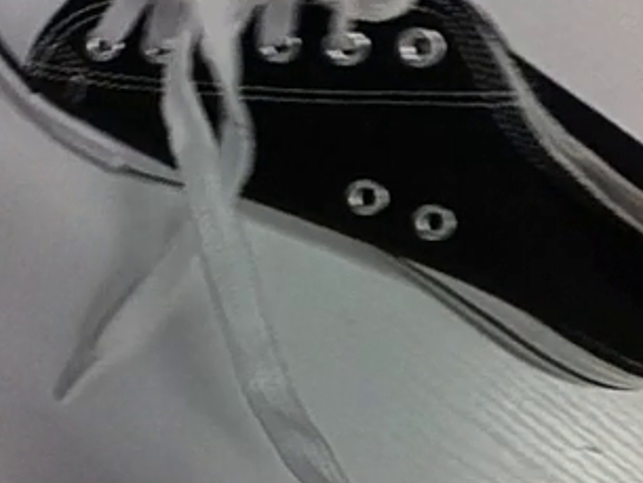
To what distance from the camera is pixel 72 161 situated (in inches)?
8.60

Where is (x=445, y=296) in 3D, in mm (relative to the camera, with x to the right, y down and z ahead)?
(35, 15, 201)

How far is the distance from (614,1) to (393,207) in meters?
0.121

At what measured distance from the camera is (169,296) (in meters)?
0.207

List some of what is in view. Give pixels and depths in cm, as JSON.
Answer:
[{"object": "shoe", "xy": [412, 184], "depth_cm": 17.2}]

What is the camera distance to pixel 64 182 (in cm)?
21.7

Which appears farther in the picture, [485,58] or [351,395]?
[351,395]

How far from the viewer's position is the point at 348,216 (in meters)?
0.178

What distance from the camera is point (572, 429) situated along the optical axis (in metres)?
0.191

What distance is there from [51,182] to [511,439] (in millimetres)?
160

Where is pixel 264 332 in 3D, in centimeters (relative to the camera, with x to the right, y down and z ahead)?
(-1.6, 2.6, 20.3)

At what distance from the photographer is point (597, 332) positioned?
166 millimetres

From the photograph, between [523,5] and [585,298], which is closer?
[585,298]

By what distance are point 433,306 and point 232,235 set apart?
0.061 meters

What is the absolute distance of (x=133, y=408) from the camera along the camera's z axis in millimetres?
200

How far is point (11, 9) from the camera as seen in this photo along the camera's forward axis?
190mm

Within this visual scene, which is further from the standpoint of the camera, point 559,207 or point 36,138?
point 36,138

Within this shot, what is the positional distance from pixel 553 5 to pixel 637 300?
0.365ft
